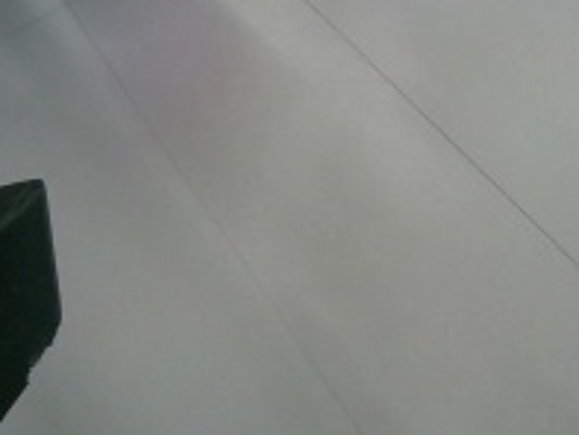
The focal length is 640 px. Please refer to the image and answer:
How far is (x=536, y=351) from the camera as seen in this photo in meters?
0.206

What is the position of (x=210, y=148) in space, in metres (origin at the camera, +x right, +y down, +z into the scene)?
(-0.032, -0.028, 0.260)

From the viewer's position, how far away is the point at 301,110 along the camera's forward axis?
10.37 inches

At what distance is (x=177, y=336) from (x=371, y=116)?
0.373 feet

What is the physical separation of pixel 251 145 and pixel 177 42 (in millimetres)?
70

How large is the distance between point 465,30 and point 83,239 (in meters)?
0.181

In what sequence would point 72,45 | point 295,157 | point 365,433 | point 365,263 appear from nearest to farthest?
point 365,433, point 365,263, point 295,157, point 72,45

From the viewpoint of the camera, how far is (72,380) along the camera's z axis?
0.223 metres

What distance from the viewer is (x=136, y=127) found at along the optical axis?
27.0cm

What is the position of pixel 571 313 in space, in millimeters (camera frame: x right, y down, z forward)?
(93, 31, 210)

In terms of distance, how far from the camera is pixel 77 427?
0.707ft

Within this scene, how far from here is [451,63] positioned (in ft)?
0.868

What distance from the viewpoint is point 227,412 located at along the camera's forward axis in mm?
211

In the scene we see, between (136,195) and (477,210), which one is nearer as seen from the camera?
(477,210)

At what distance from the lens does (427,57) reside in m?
0.268

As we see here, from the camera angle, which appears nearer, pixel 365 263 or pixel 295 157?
pixel 365 263

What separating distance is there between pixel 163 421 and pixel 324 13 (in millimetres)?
185

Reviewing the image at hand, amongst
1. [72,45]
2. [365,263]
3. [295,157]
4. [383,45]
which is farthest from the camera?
[72,45]

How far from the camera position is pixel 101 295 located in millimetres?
236

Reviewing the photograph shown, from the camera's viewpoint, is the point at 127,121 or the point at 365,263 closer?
the point at 365,263

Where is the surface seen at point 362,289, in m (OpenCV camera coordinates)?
(0.026, 0.025, 0.224)

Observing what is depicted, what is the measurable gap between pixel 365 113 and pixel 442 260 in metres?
0.070

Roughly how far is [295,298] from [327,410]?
0.039 metres
